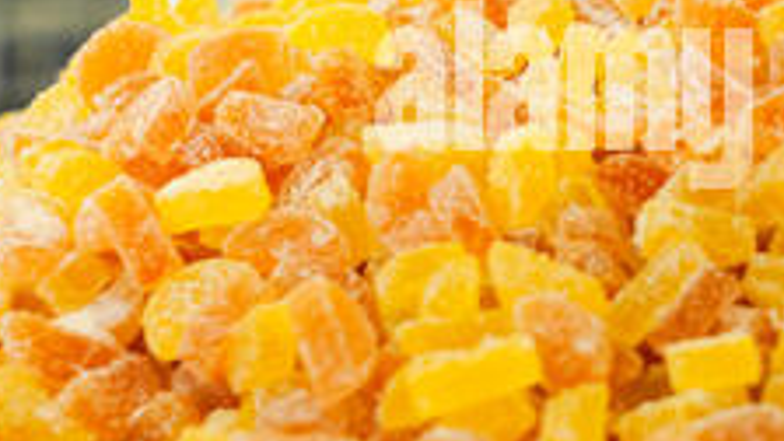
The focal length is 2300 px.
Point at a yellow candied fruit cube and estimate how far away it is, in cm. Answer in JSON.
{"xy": [470, 376], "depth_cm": 44.4}
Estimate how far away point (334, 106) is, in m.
0.532
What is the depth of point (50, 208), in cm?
51.6
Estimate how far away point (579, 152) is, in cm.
49.3
